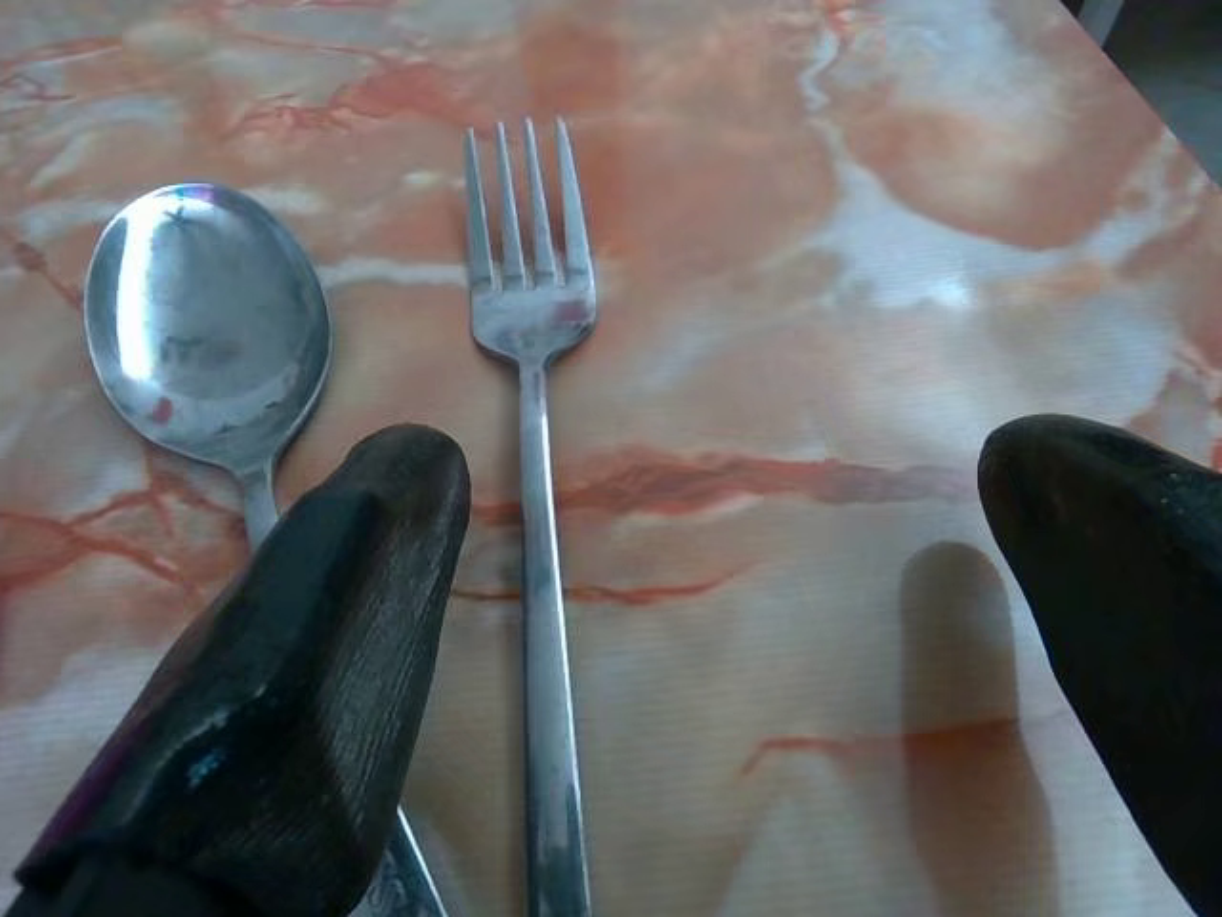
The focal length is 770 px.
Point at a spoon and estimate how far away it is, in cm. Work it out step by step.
Location: (209, 333)
Edges: (138, 428), (308, 261)
Size in the image = √((308 - 138)² + (428 - 261)²) = 238 px
True size ≈ 4.3 cm
Depth = focal length × true size / size in the image = 770 × 4.3 / 238 = 13.9 cm
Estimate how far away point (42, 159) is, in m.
0.186
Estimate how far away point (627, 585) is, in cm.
11.1
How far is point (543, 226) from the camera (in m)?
0.153
